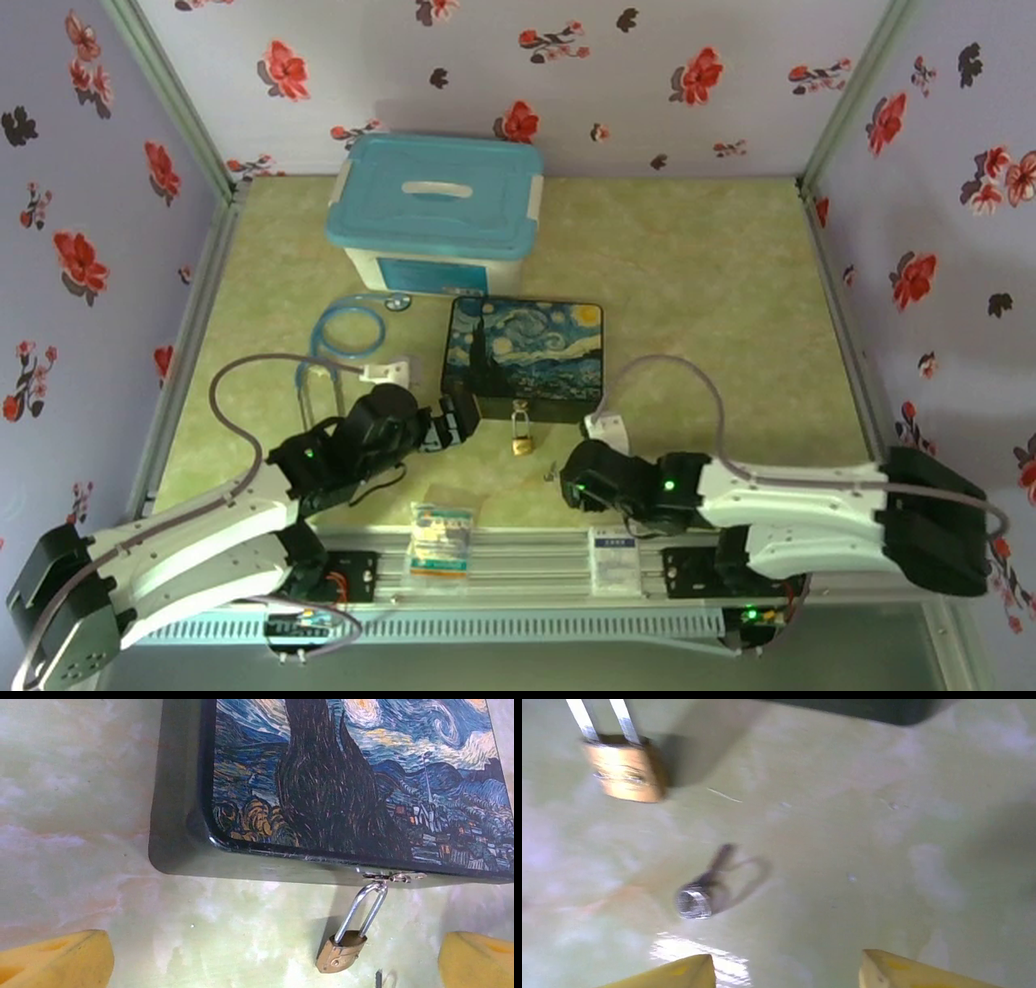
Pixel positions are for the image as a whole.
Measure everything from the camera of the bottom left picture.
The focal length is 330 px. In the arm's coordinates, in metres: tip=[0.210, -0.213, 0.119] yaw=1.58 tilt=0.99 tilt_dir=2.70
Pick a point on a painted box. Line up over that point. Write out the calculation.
Painted box: pixel (338, 747)
Where the gripper would land: (166, 932)
Offset right in the image ≈ 0.048 m
Offset up in the image ≈ 0.086 m
Image right, in the arm's axes = (cos(yaw), sin(yaw)) = (cos(1.58), sin(1.58)) = (-0.009, 1.000)
Image up, in the arm's axes = (-sin(yaw), cos(yaw)) = (-1.000, -0.009)
Move = offset right × image right + offset up × image up = 0.048 × (-0.009, 1.000) + 0.086 × (-1.000, -0.009) = (-0.086, 0.047) m
Goal = tip + move = (0.210, -0.213) + (-0.086, 0.047) = (0.124, -0.166) m
Length of the move = √((-0.086)² + 0.047²) = 0.098 m
Lined up before the move (within 0.02 m)? 0.098 ≥ 0.02, so no
